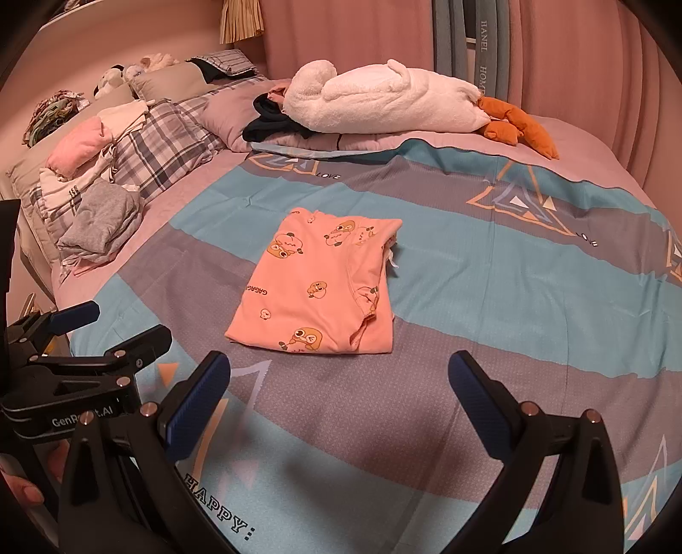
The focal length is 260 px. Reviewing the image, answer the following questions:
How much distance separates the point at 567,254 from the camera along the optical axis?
314mm

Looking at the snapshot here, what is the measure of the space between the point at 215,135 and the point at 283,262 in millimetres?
817

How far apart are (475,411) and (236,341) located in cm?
26.0

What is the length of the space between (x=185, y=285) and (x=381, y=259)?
29.6 centimetres

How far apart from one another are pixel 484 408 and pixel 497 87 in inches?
51.41

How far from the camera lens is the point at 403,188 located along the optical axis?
482 mm

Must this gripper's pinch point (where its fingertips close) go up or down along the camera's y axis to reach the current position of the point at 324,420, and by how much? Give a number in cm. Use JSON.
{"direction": "down", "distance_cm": 9.0}

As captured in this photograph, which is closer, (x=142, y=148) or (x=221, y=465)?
(x=221, y=465)

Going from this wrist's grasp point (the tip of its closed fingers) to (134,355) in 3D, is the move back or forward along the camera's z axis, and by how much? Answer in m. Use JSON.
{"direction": "back", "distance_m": 0.032}

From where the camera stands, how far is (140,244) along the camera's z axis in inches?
18.06

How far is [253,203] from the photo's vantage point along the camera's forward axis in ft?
1.639

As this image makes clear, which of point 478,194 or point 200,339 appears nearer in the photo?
point 200,339

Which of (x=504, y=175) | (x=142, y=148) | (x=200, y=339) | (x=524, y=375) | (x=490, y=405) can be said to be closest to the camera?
(x=490, y=405)

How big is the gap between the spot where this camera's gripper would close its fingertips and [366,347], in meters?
0.126

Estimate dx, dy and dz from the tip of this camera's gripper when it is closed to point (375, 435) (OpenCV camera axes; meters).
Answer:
(0.027, 0.099, 0.066)

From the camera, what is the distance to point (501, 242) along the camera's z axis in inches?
13.90

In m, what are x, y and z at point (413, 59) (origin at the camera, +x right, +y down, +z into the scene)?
(0.328, -1.022, 0.862)

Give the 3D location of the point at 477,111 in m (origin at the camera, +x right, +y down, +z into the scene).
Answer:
(0.357, -0.446, 0.522)

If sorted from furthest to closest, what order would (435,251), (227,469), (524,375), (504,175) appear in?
(504,175)
(435,251)
(524,375)
(227,469)

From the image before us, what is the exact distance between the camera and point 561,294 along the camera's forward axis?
0.870ft

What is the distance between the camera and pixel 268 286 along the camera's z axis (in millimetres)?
295

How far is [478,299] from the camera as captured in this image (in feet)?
0.938

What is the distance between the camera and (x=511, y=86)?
730mm

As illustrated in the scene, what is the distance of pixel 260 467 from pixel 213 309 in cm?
20.9

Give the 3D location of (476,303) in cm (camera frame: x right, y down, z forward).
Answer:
(15.9, 3.0, 28.3)

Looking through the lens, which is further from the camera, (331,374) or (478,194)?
(478,194)

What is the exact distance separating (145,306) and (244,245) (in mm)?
197
